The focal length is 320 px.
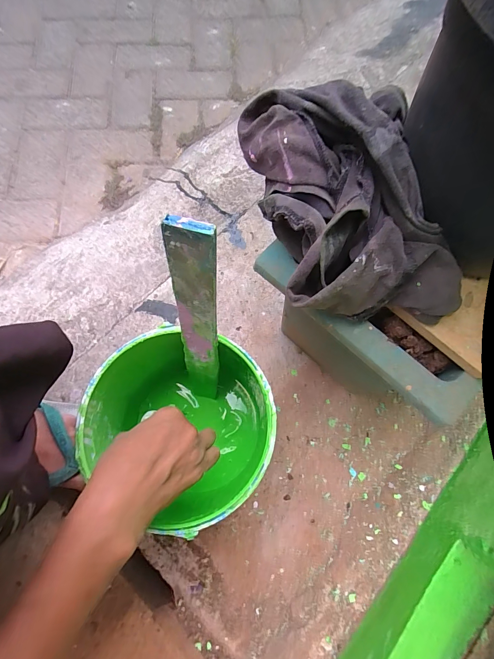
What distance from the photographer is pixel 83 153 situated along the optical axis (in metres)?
0.781

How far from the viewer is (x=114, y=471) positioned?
0.746 ft

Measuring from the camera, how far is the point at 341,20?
3.102 ft

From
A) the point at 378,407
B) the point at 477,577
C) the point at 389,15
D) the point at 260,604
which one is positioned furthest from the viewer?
the point at 389,15

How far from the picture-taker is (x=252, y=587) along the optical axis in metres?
0.421

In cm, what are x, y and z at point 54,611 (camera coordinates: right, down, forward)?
(-11.1, 16.2, 18.4)

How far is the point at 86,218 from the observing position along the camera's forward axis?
722mm

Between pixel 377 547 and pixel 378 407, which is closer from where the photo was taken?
pixel 377 547

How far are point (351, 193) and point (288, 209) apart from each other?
1.93 inches

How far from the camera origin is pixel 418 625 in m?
0.345

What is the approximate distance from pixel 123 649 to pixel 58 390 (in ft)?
1.144

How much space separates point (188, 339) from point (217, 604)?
0.359m

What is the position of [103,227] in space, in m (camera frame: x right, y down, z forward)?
(-0.298, -0.213, 0.663)

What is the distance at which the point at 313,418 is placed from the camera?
0.487 meters

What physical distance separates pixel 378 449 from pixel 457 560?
0.148 m

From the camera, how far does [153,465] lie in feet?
0.781

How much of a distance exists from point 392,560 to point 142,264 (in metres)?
0.600

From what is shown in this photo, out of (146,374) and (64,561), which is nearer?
(64,561)

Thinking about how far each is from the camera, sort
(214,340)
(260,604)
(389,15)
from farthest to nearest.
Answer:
(389,15) > (260,604) > (214,340)

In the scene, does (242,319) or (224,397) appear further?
(242,319)

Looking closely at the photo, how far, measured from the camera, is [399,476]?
465mm

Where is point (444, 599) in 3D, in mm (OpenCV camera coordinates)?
(220, 301, 356)

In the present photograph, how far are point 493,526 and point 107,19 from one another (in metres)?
1.396
